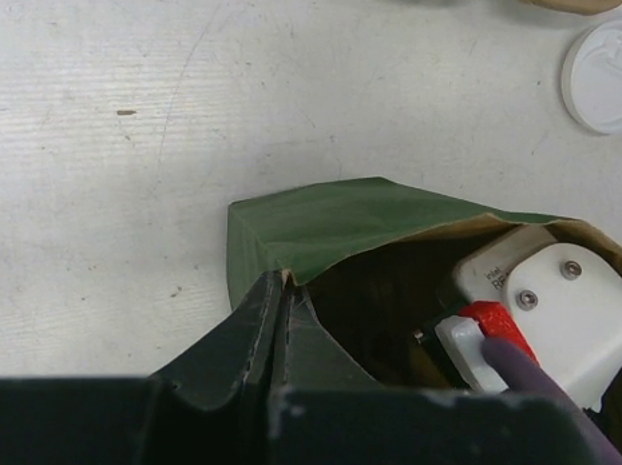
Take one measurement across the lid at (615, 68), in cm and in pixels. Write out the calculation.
Physical size ≈ 9.1 cm
Edges: (615, 19), (615, 132)
Size in the image = 132 - 19 = 113 px
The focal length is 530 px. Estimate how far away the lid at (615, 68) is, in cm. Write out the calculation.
Depth = focal length * physical size / size in the image = 530 * 9.1 / 113 = 42.7 cm
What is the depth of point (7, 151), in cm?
34.1
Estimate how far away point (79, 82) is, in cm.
34.5
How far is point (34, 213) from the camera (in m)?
0.35
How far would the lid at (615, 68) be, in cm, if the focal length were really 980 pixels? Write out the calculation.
Depth = focal length * physical size / size in the image = 980 * 9.1 / 113 = 78.9 cm
